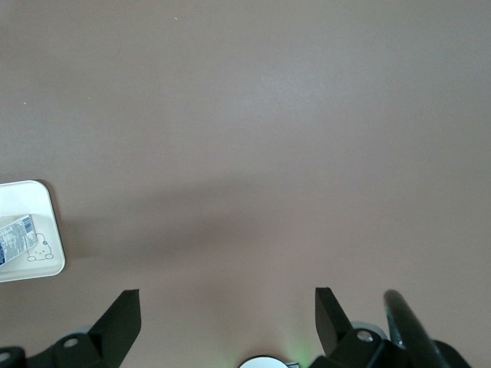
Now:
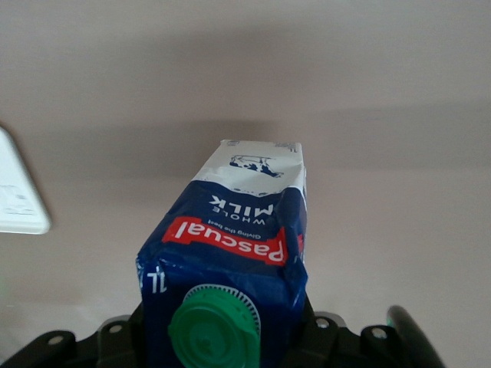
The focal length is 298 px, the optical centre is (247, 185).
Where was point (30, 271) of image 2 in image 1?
[32, 322]
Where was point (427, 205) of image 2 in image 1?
[338, 197]
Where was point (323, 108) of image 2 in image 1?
[261, 143]
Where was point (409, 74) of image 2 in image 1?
[302, 119]
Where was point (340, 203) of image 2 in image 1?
[284, 205]
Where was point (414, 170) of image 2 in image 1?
[323, 175]
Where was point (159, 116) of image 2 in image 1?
[160, 161]
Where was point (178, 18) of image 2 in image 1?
[172, 103]
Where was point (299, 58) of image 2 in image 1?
[242, 117]
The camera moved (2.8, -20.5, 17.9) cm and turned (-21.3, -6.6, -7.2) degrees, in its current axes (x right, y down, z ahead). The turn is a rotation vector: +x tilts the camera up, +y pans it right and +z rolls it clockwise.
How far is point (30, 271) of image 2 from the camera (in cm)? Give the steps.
In image 1: (32, 322)
Lens distortion: small
With the camera's turn undone = (32, 322) rotated by (21.3, 6.6, 7.2) degrees = (87, 177)
Shift in y = 177 - 271 = -94 px
Pixels from centre = 177 - 185 = -8 px
Depth = (focal length * move down - pixels from centre * move ahead) / shift = (298 * (-20.5) - (-8) * 17.9) / (-94) = (-6109 - (-143.2)) / (-94) = -5965.8 / (-94) = 63.5 cm
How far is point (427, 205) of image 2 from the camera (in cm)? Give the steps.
In image 1: (338, 197)
Lens distortion: small
With the camera's turn undone = (338, 197) rotated by (21.3, 6.6, 7.2) degrees = (388, 96)
Shift in y = 96 - 205 = -109 px
Pixels from centre = 96 - 185 = -89 px
Depth = (focal length * move down - pixels from centre * move ahead) / shift = (298 * (-20.5) - (-89) * 17.9) / (-109) = (-6109 - (-1593.1)) / (-109) = -4515.9 / (-109) = 41.4 cm
